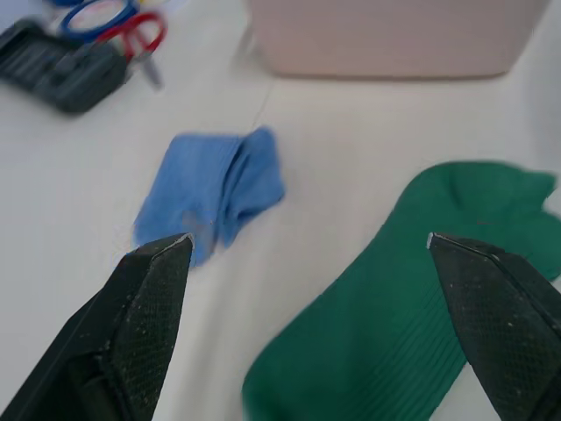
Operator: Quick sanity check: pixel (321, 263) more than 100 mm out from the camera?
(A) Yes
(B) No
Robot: A
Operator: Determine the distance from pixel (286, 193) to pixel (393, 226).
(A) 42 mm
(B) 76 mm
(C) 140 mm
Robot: B
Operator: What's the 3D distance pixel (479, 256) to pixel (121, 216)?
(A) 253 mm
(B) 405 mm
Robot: A
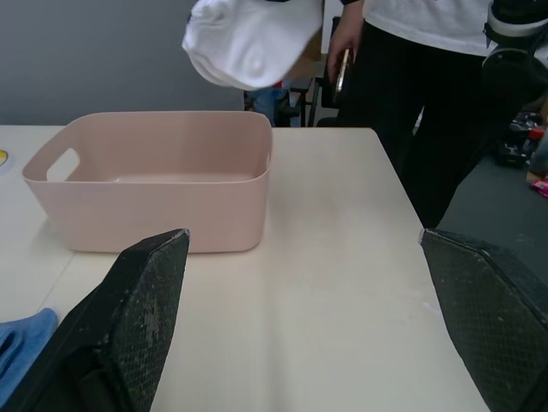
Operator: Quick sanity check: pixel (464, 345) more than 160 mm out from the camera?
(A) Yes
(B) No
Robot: B
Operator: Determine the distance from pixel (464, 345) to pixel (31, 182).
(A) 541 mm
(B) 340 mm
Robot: B
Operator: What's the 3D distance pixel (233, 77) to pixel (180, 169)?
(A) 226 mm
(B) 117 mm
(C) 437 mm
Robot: A
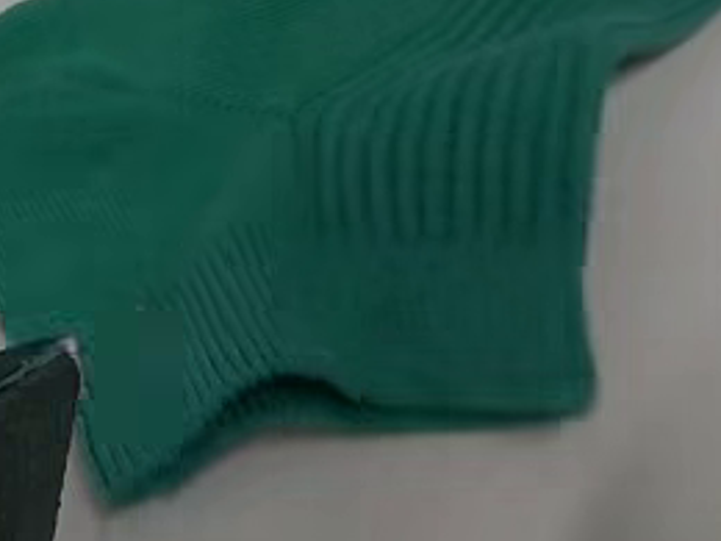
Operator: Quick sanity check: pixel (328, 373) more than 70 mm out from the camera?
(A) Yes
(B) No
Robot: A
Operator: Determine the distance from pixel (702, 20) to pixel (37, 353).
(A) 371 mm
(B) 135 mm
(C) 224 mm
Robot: B
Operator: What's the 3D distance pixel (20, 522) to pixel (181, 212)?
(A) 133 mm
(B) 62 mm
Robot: B
